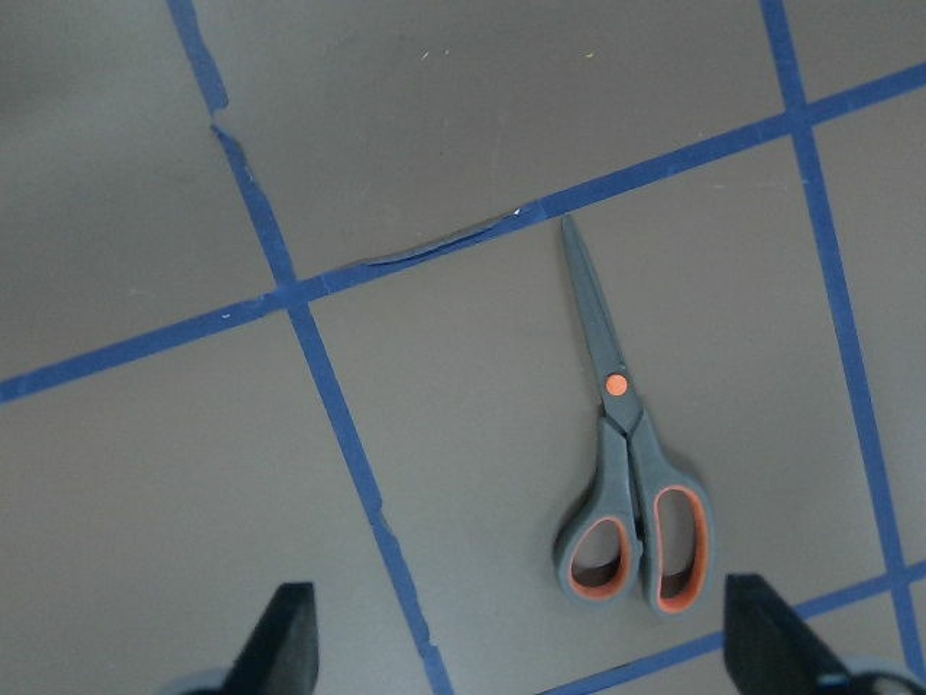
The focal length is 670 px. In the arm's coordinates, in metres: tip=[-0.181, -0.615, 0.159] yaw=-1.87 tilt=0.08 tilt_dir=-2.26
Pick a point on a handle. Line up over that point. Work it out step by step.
Handle: pixel (609, 506)
Where the gripper would land: (467, 422)
Offset right in the image: about 0.067 m
Offset up in the image: about -0.041 m
Image right, in the arm's axes = (cos(yaw), sin(yaw)) = (cos(-1.87), sin(-1.87)) = (-0.295, -0.956)
Image up, in the arm's axes = (-sin(yaw), cos(yaw)) = (0.956, -0.295)
Move = offset right * image right + offset up * image up = 0.067 * (-0.295, -0.956) + (-0.041) * (0.956, -0.295) = (-0.059, -0.052) m
Goal = tip + move = (-0.181, -0.615) + (-0.059, -0.052) = (-0.240, -0.667) m
Length of the move = sqrt((-0.059)^2 + (-0.052)^2) = 0.079 m
Lined up before moving (within 0.02 m)? 0.079 >= 0.02, so no
